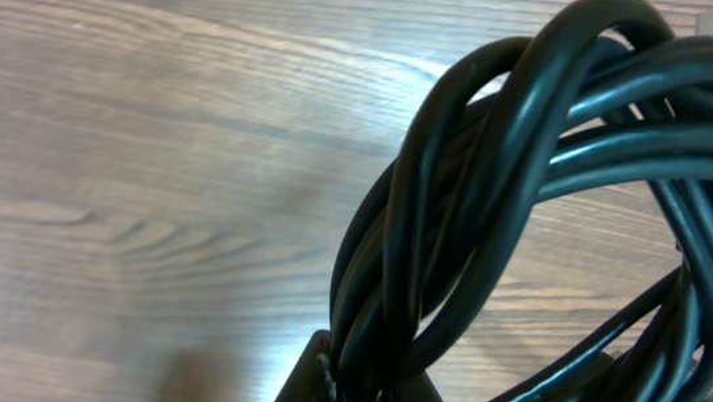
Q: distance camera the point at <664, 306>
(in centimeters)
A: Relative to the camera, the point at <664, 306> sits at a depth of 10.2 cm.
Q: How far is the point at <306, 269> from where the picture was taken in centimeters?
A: The camera is separated from the point at <306, 269> by 35.2 cm.
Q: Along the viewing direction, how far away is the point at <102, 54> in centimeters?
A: From the viewpoint of this photo, the point at <102, 54> is 32.9 cm away.
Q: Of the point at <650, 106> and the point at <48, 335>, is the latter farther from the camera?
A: yes
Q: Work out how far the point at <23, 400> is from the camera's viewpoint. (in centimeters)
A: From the viewpoint of this photo, the point at <23, 400> is 35.4 cm away.
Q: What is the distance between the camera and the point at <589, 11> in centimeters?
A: The point at <589, 11> sits 7.2 cm from the camera.
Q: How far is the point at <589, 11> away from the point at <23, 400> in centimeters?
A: Straight-line distance, the point at <589, 11> to the point at <23, 400>: 46.4 cm.
